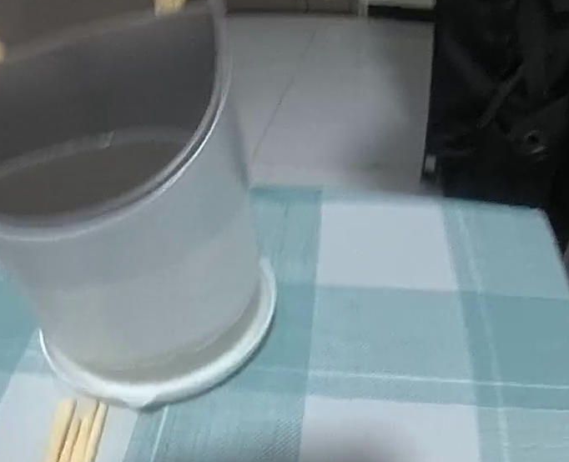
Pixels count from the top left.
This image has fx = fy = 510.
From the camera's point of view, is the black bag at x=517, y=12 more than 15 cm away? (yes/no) yes
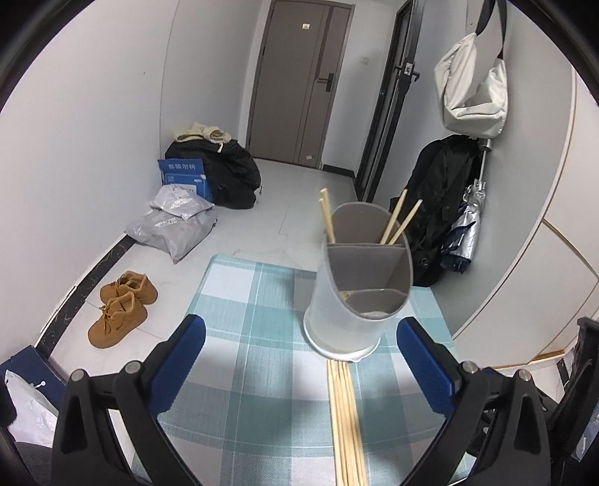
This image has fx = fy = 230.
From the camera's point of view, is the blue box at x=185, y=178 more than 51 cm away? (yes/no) yes
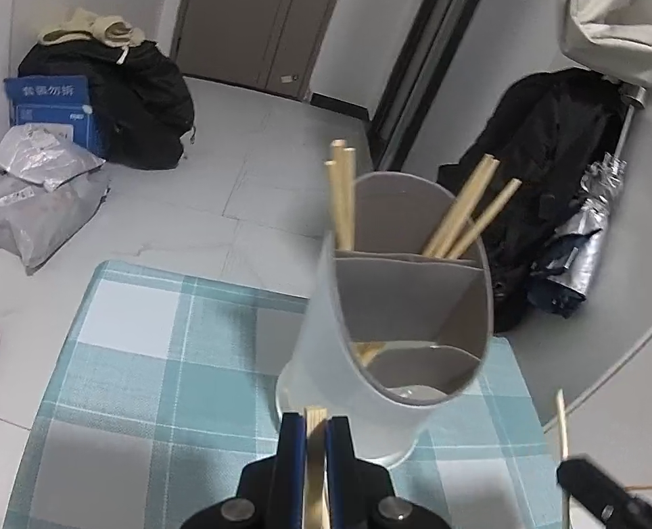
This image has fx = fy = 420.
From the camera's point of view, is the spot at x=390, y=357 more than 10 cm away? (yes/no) yes
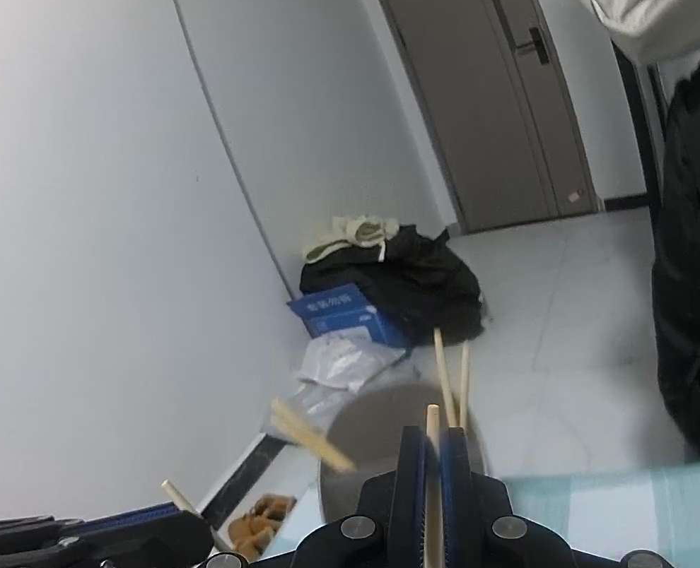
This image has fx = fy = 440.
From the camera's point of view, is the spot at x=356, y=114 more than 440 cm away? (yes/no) no
